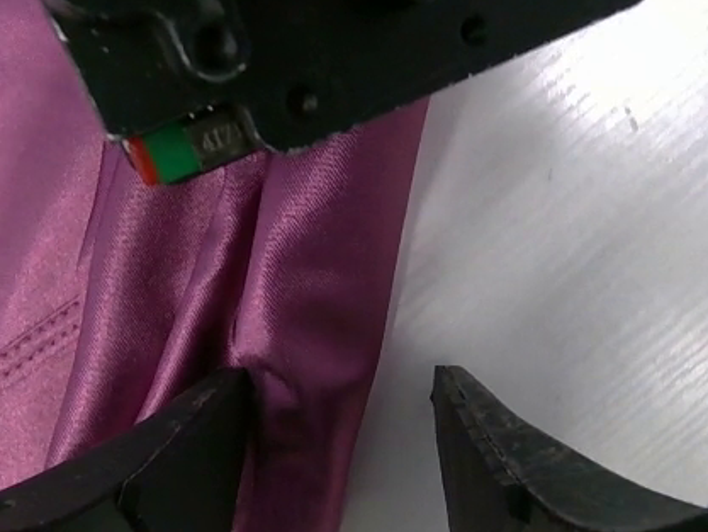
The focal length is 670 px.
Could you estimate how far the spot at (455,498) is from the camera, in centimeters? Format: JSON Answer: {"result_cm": 11.8}
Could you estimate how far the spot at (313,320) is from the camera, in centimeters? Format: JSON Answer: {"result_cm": 14.3}
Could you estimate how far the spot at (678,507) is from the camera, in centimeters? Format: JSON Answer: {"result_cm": 7.0}
